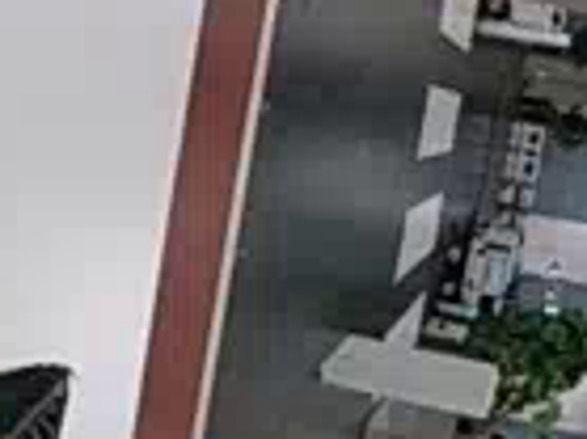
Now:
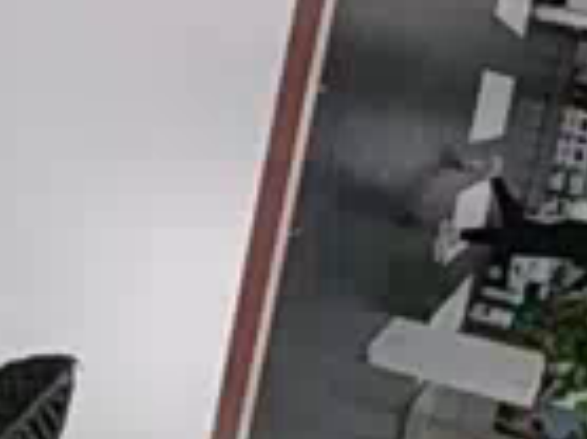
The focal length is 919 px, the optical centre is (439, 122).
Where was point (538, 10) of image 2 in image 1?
[483, 24]
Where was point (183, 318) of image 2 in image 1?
[97, 309]
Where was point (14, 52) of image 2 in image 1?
out of view
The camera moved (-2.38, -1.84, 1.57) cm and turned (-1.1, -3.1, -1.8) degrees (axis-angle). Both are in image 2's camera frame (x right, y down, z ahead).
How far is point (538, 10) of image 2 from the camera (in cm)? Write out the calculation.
In image 1: (483, 24)
Lens distortion: small
Corrected for the turn = (483, 24) rotated by (1.1, 3.1, 1.8) degrees = (537, 8)
Parallax in y = 8 - 10 = -2 px, too small to triangulate
Depth by eye ≈ 875.8 cm
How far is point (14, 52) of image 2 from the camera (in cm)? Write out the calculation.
In image 1: out of view, so can't triangulate
Depth by eye ≈ 30.1 cm
